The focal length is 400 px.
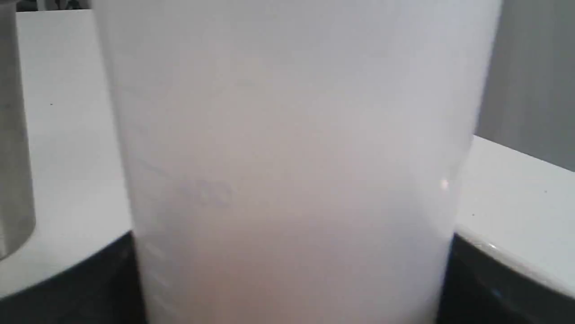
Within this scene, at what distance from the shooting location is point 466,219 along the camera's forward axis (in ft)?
0.910

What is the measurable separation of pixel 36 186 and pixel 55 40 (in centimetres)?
36.2

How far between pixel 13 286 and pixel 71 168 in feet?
0.353

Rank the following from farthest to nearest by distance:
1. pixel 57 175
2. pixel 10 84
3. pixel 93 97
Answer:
pixel 93 97 → pixel 57 175 → pixel 10 84

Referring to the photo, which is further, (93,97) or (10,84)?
(93,97)

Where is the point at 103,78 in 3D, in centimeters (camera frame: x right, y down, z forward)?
(-19.8, -8.0, 43.2)

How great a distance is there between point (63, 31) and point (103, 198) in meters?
0.435

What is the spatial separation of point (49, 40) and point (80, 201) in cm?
38.6

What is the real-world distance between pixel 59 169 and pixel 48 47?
0.313m

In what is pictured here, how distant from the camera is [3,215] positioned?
0.193 metres

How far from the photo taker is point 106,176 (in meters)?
0.268

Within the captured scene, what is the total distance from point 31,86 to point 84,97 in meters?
0.054

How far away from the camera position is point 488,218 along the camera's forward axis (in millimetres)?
282

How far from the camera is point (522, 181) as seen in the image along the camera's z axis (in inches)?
13.47

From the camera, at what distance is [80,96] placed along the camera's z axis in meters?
0.382

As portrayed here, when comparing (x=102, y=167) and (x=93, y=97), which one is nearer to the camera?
(x=102, y=167)

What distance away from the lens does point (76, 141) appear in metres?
0.304

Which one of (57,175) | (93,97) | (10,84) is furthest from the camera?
(93,97)

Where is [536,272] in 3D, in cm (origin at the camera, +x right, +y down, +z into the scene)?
(14.4, 6.9, 23.5)

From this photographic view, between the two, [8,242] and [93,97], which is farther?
[93,97]

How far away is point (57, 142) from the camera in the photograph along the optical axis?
0.298 metres

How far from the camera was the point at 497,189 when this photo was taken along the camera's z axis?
0.325 metres

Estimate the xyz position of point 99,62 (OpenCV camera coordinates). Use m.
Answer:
(-0.223, -0.106, 0.476)
